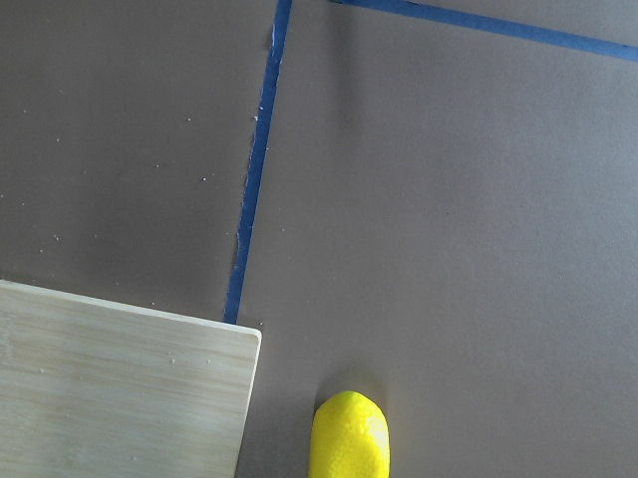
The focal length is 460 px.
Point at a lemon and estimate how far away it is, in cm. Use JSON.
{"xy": [349, 438], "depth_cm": 29.1}
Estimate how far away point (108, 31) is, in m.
0.32
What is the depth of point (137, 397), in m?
0.32
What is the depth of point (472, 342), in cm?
33.7
